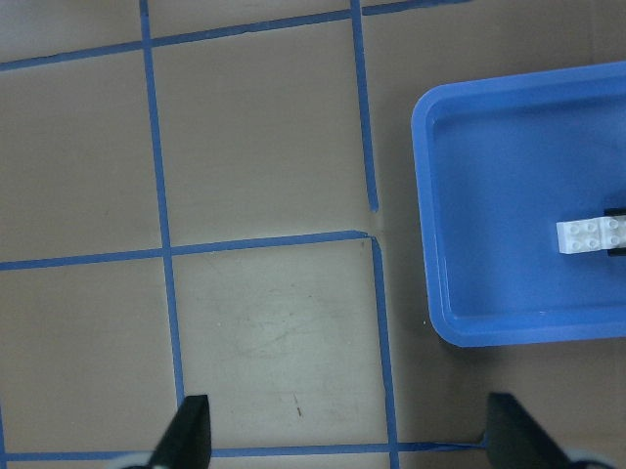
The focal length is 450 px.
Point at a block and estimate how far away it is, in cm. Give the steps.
Position in the image: (589, 235)
Opposite edges: (590, 218), (594, 251)
Apparent size = sqrt((594 - 590)^2 + (251 - 218)^2) = 33 px
True size: about 3.3 cm
Depth = focal length * true size / apparent size = 450 * 3.3 / 33 = 45.0 cm
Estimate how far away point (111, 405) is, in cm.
54.2
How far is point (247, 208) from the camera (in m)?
0.516
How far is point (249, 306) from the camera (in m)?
0.518
